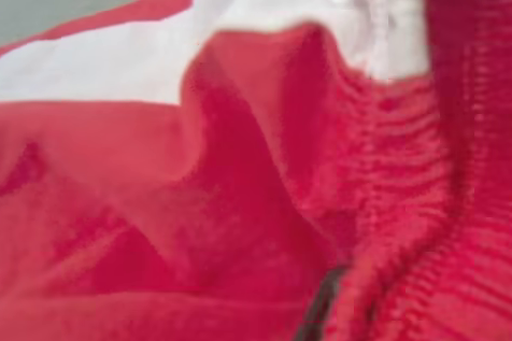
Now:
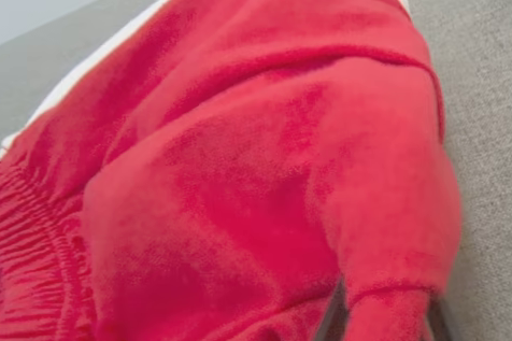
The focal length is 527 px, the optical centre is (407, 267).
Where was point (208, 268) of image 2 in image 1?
moved
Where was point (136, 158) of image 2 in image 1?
moved
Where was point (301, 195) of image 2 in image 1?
moved
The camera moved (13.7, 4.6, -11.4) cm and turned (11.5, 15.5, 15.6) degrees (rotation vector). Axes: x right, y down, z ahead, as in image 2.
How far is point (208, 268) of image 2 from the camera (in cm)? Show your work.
In image 1: it moved, so can't triangulate
Depth by eye ≈ 11.5 cm
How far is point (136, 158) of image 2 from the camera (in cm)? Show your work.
In image 1: it moved, so can't triangulate
Depth by eye ≈ 12.0 cm
